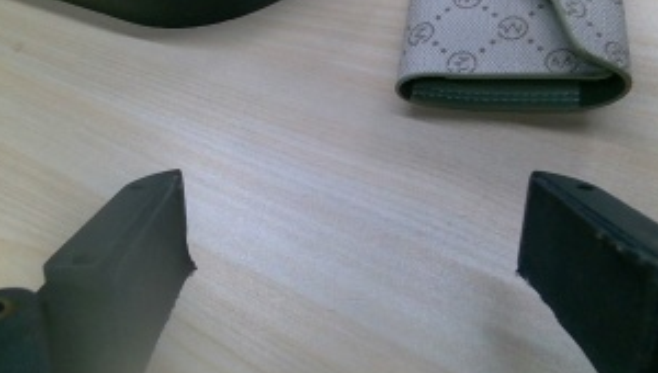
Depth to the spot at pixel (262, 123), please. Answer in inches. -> approx. 6.7 inches
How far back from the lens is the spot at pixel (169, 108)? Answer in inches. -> approx. 7.1 inches
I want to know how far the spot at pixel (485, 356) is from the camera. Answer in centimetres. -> approx. 12.6 centimetres
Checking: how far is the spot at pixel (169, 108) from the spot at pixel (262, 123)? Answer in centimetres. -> approx. 4.0 centimetres
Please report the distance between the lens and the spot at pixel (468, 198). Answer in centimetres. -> approx. 14.5 centimetres
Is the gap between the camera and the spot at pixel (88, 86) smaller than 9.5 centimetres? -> no
